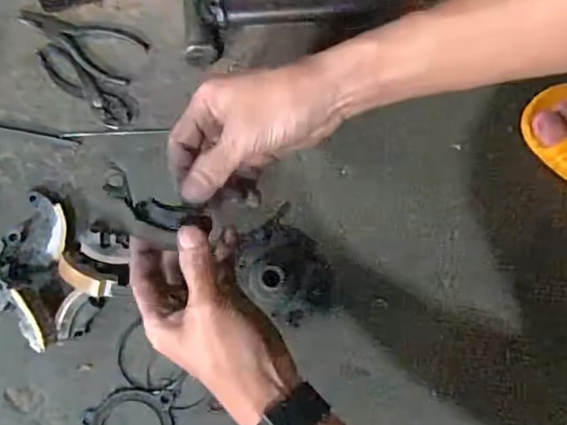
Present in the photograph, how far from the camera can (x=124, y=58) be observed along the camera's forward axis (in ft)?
1.82

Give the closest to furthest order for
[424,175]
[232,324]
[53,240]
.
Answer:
[232,324] → [53,240] → [424,175]

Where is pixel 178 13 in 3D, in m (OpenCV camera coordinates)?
(-0.113, -0.212, 0.573)

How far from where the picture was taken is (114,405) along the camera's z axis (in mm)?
461

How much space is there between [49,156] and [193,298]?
0.30 metres

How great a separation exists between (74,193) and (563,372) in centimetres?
47.8

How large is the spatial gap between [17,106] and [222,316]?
37.9 cm

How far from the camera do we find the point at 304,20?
0.56 meters

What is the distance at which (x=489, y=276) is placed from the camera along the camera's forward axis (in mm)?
506

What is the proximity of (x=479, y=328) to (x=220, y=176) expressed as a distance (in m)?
0.30

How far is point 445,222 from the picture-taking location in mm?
524

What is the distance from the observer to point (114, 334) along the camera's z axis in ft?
1.57

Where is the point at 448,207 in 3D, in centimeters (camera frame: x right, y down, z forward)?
(16.0, -0.4, 52.7)

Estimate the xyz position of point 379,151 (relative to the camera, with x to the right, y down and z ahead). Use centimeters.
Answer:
(9.4, -6.0, 53.3)

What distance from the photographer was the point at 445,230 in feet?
1.71

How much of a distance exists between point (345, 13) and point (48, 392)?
476 millimetres

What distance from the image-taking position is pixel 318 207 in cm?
51.7

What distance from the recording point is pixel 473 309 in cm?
49.4

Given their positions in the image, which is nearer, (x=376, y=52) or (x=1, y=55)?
(x=376, y=52)

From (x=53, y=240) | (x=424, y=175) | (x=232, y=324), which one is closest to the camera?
(x=232, y=324)

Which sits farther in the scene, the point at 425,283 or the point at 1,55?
the point at 1,55

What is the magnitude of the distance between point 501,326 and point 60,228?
41.8 centimetres

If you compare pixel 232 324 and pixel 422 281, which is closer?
pixel 232 324
